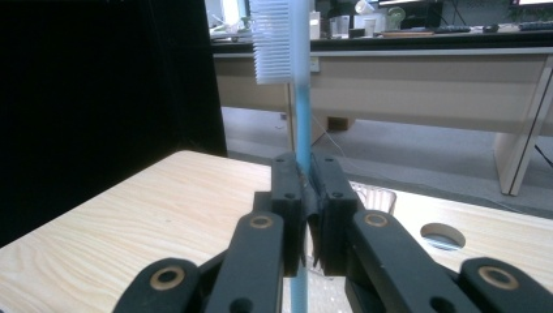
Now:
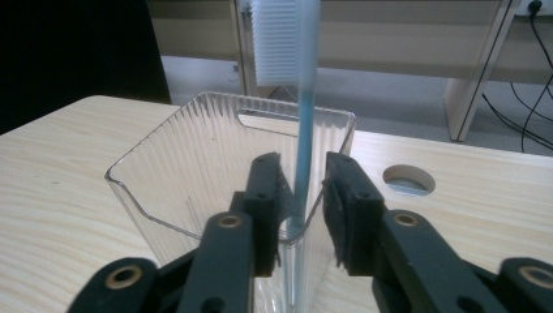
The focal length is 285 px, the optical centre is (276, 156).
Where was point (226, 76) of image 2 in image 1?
[273, 124]
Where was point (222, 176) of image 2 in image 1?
hidden
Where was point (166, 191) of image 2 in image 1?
hidden
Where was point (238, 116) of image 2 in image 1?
hidden
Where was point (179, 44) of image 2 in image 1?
[235, 97]
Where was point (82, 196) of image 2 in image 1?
[189, 232]
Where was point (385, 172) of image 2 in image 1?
[422, 228]
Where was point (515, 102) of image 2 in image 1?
out of view
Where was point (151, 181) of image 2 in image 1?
hidden
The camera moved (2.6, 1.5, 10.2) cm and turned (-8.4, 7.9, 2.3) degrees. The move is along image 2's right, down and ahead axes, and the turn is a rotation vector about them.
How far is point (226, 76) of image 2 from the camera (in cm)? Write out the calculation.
Match in image 1: (273, 124)
Lens distortion: small
With the camera's turn undone = (273, 124) rotated by (8.4, -7.9, -2.3) degrees = (230, 81)
Parallax in y = 81 − 76 = 5 px, too small to triangulate
Depth ≈ 244.3 cm
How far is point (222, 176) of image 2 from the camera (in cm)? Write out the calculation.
Match in image 1: hidden, so can't triangulate
Depth ≈ 23.0 cm
